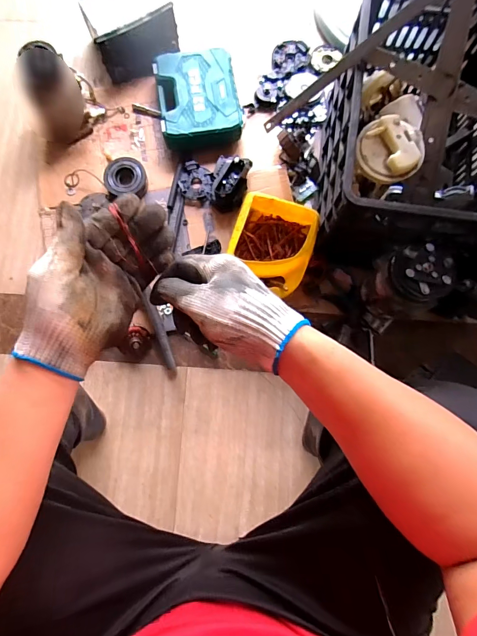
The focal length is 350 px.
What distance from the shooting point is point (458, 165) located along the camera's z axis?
916mm

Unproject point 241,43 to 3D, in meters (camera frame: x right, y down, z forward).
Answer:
(0.003, -0.766, 1.022)

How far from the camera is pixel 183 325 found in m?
0.332

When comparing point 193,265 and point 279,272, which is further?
point 279,272

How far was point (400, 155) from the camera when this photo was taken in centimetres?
64.6

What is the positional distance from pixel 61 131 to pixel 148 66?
29.1cm

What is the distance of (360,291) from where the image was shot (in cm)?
84.2

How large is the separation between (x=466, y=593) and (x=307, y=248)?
0.648 meters

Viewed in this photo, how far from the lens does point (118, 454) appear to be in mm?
779

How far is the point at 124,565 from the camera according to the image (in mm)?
416

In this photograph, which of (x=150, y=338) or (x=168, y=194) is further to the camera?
(x=168, y=194)

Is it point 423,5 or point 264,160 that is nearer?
point 423,5

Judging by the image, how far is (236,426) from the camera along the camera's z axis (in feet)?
2.655

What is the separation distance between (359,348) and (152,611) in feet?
2.198

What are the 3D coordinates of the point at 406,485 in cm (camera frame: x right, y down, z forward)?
(12.3, 12.4, 26.3)

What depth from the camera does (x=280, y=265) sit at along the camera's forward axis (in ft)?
2.626

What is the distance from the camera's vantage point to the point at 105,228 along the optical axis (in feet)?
1.031

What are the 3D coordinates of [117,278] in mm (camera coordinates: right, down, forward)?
(-113, -36, 320)

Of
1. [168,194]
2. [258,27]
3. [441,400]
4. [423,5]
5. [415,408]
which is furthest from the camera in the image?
[258,27]

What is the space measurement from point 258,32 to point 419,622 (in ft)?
4.280

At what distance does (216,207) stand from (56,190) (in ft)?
1.421

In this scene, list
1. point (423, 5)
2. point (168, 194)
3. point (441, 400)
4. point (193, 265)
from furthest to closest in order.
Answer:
point (168, 194), point (423, 5), point (441, 400), point (193, 265)

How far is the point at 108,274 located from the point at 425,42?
647 millimetres
